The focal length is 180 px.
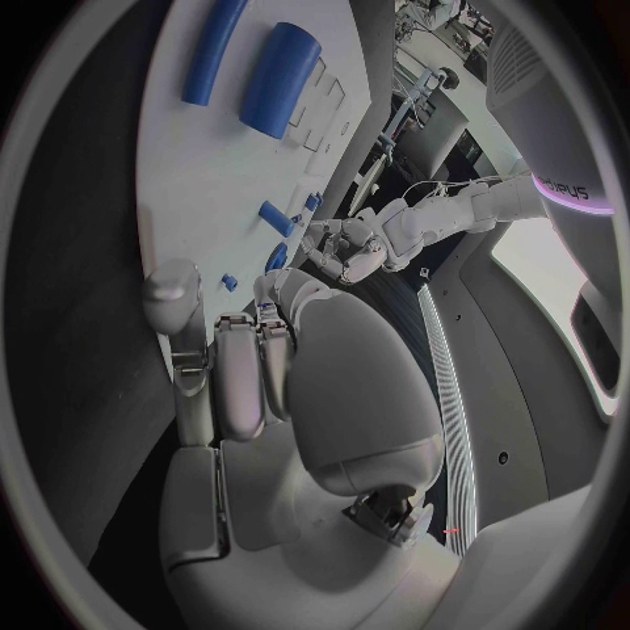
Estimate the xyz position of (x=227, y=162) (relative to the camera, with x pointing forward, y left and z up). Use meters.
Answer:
(0.104, 0.061, 0.091)

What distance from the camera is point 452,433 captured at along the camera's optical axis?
3.566 ft

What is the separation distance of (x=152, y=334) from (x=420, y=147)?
165.9 centimetres

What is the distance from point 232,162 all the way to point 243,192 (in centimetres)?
2.9

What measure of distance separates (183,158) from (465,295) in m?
2.39

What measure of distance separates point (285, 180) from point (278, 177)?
21 mm

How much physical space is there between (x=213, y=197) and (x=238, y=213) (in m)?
0.04

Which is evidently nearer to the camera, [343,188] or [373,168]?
[343,188]

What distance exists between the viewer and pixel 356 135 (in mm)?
338

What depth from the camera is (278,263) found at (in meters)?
0.34

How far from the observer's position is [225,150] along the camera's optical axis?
96mm

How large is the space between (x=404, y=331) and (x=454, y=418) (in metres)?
0.94

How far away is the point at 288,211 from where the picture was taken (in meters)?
0.26

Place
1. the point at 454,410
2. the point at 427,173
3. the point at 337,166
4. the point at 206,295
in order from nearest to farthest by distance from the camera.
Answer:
the point at 206,295, the point at 337,166, the point at 427,173, the point at 454,410

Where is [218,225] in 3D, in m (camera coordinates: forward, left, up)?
(0.127, 0.075, 0.060)

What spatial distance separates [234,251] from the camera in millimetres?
172

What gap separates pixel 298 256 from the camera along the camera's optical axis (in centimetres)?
59.2

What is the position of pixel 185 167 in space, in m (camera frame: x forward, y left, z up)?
(0.076, 0.075, 0.071)

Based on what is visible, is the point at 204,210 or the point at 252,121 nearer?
the point at 252,121

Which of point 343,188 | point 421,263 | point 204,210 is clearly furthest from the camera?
point 421,263

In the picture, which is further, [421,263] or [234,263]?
[421,263]

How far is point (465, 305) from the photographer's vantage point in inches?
60.26

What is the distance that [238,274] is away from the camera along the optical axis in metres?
0.21
